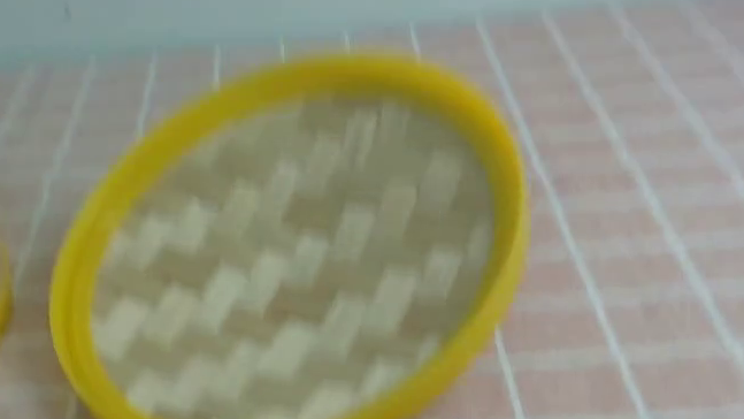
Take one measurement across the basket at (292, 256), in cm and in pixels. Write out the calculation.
Real span ≈ 22.4 cm
Opposite edges: (85, 402), (505, 126)
Span in pixels = sqrt((505 - 85)^2 + (402 - 126)^2) = 503 px
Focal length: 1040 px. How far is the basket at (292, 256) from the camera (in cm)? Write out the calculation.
Depth = focal length * real span / span in pixels = 1040 * 22.4 / 503 = 46.3 cm
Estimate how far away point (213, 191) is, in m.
0.537
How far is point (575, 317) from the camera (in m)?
0.482
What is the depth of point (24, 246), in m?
0.591
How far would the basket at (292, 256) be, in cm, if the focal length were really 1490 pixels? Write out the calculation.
Depth = focal length * real span / span in pixels = 1490 * 22.4 / 503 = 66.4 cm
